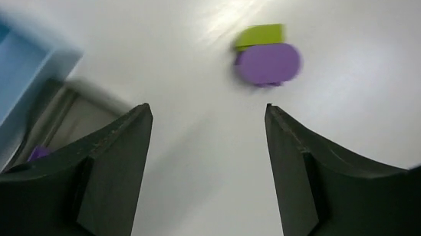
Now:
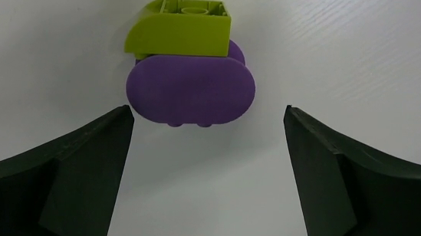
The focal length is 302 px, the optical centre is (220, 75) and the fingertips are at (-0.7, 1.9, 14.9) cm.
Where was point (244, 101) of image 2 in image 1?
[294, 67]
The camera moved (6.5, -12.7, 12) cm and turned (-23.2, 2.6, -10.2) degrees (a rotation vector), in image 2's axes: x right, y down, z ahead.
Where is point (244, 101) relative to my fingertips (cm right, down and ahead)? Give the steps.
In image 1: (294, 67)
Lens distortion: small
Without the rotation = (294, 67) rotated by (23.2, -2.6, 10.2) degrees = (297, -49)
Disparity in y = -49 − 101 = -150 px
Pixels from centre = -49 − 75 = -124 px
Depth = (focal length × move down − pixels from centre × move ahead) / disparity = (302 × (-12.7) − (-124) × 12) / (-150) = (-3835.4 − (-1488)) / (-150) = -2347.4 / (-150) = 15.6 cm
Right of the camera = (x − centre x) × depth / focal length = (244 − 220) × 15.6 / 302 = 1.2 cm
Down from the camera = (y − centre y) × depth / focal length = (101 − 75) × 15.6 / 302 = 1.3 cm
Offset = (right, down, depth) − fingertips = (1.2, 1.3, 15.6) − (-0.7, 1.9, 14.9) = (1.9, -0.6, 0.7) cm
Would closing now pinch that exact spot? maybe
